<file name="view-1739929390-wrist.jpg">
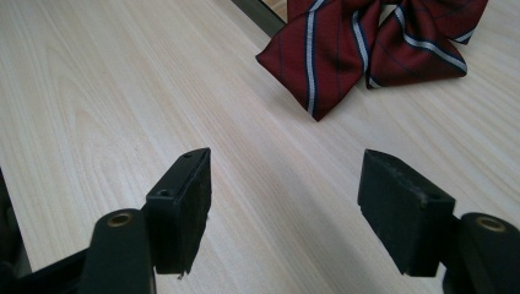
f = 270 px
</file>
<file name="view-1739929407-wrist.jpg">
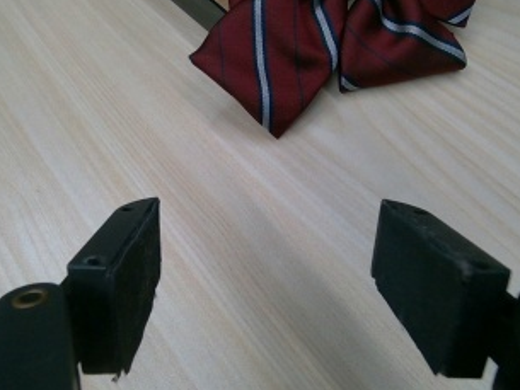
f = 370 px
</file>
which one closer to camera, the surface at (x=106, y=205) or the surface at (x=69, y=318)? the surface at (x=69, y=318)
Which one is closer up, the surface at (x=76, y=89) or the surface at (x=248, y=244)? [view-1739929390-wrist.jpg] the surface at (x=248, y=244)
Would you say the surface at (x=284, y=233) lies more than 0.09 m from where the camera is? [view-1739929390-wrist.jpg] yes
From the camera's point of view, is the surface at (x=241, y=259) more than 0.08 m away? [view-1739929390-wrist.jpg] yes
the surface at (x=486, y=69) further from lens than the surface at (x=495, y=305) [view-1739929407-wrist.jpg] yes
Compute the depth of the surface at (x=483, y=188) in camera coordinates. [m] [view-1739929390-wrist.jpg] 0.160 m
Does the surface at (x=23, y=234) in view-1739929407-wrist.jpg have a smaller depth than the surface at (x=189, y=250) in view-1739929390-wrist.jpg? no
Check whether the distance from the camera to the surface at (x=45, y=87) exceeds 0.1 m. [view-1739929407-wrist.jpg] yes
